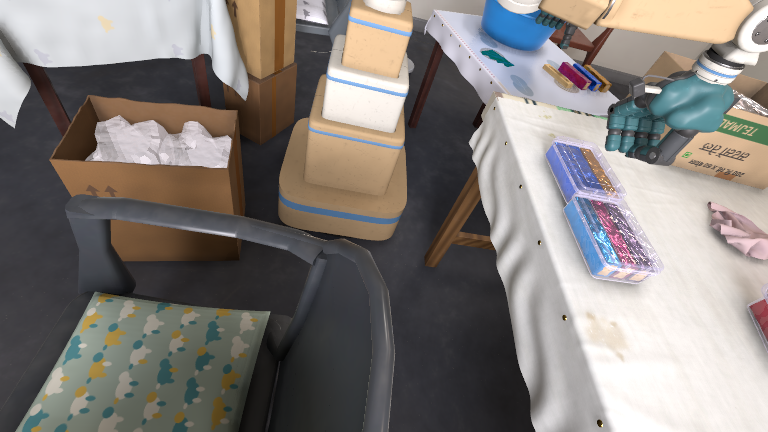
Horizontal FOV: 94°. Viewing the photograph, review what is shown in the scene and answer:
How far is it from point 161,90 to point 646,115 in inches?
79.48

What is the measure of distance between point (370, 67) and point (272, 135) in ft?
2.765

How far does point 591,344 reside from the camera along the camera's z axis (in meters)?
0.532

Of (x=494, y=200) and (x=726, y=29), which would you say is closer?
(x=726, y=29)

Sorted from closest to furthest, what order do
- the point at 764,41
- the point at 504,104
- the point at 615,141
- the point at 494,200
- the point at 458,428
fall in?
the point at 764,41, the point at 615,141, the point at 494,200, the point at 504,104, the point at 458,428

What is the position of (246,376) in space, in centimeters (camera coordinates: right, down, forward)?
(-25.6, 29.9, 66.8)

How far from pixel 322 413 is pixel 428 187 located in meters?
1.435

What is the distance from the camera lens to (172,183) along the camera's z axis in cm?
98.0

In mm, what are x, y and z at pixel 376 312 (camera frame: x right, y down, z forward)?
(-9, 111, 411)

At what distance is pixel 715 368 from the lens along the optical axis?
55.9 cm

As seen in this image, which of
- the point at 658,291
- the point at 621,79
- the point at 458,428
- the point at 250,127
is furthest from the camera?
the point at 621,79

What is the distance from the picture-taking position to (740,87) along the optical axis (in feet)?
3.454

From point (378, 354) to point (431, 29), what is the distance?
1.677 meters

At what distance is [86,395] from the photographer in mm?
582

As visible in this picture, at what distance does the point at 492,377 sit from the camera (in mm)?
1251

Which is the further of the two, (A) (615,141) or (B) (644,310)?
(A) (615,141)

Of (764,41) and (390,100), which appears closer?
(764,41)

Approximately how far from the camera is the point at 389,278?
55.58 inches

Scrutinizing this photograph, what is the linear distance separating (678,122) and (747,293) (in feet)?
1.279

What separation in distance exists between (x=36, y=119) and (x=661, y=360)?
2.200 meters

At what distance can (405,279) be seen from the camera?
1.426 m

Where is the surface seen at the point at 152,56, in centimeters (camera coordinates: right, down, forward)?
(-79.8, -55.0, 123.7)

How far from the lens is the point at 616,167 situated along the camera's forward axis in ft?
2.890
